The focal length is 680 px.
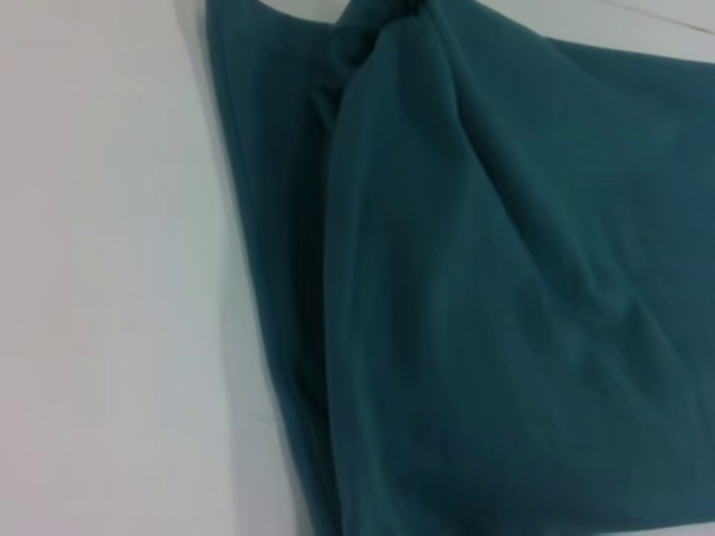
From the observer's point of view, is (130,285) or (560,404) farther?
(560,404)

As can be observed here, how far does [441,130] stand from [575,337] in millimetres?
95

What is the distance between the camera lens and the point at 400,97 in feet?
0.80

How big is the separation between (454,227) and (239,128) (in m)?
0.08

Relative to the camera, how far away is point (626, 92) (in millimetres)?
362

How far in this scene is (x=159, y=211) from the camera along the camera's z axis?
0.21 metres

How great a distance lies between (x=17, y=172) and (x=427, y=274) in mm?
129

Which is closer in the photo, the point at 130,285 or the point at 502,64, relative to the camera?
the point at 130,285

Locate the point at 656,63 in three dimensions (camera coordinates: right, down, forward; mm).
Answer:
(174, -119, 390)

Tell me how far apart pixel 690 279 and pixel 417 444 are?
0.601 feet

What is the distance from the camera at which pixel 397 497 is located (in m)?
0.20

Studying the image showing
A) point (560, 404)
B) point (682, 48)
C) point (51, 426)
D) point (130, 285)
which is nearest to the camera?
point (51, 426)

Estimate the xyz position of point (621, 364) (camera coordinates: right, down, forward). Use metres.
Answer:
(0.106, 0.036, 0.268)

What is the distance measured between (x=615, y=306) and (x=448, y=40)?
127mm

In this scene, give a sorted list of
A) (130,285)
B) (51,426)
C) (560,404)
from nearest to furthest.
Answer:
1. (51,426)
2. (130,285)
3. (560,404)

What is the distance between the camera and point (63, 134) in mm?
211

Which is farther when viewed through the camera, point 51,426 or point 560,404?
point 560,404

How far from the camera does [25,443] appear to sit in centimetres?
17.1

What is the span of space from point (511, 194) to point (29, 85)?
17.1cm

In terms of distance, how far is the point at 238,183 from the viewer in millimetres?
230

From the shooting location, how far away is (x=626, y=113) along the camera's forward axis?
0.35 meters

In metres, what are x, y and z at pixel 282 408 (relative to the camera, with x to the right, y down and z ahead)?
(-0.020, 0.041, 0.204)

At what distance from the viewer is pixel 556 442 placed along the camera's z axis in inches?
9.01
